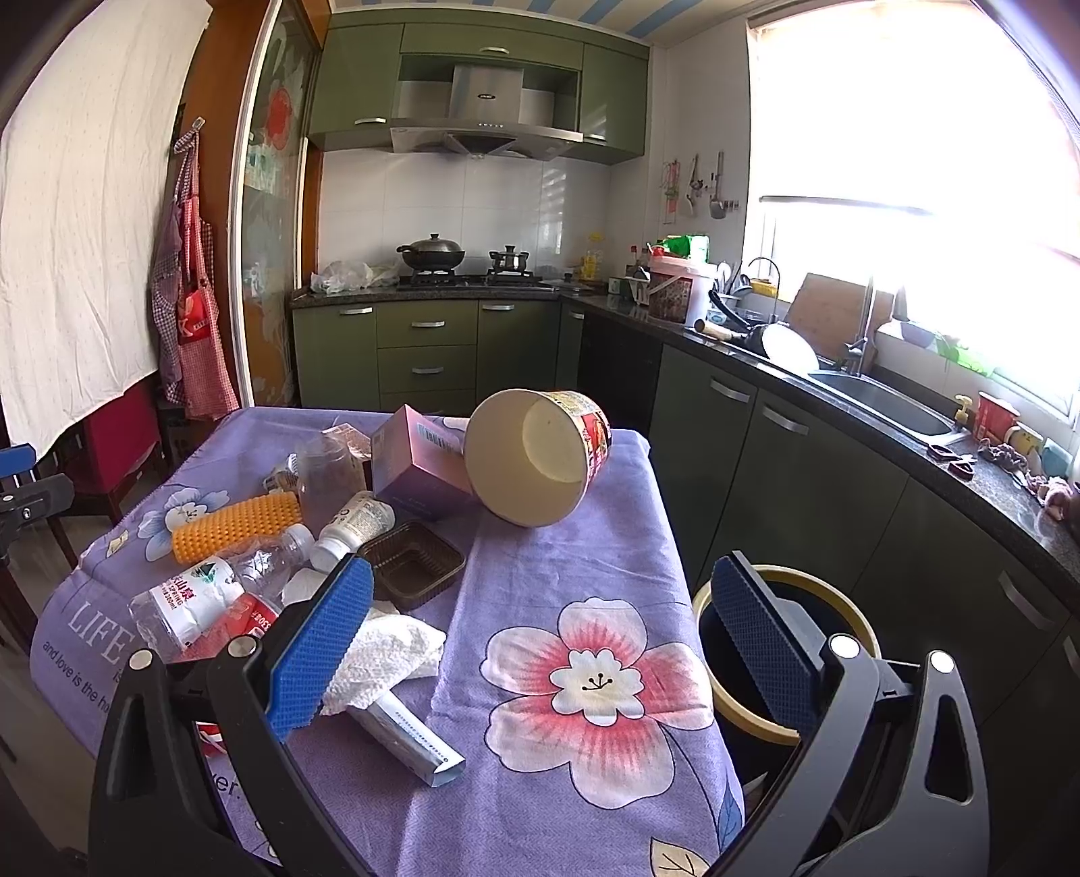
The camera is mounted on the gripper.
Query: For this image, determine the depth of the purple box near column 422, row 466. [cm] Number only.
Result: 34.2
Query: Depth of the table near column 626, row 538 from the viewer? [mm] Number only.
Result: 391
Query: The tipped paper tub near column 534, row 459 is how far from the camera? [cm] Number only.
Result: 38.6
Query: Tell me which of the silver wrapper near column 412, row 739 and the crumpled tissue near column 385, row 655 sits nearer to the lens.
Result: silver wrapper
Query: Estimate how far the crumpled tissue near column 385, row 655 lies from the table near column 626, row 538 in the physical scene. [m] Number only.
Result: 0.252
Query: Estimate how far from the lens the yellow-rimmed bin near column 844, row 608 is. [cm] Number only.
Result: 35.1
